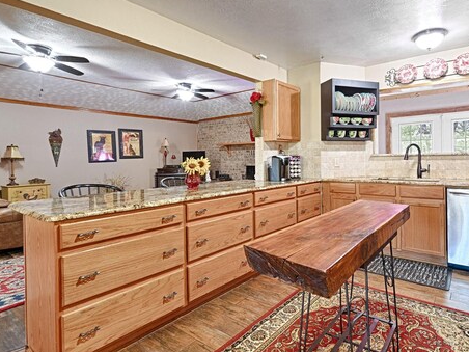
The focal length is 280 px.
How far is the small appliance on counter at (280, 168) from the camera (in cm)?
374.2
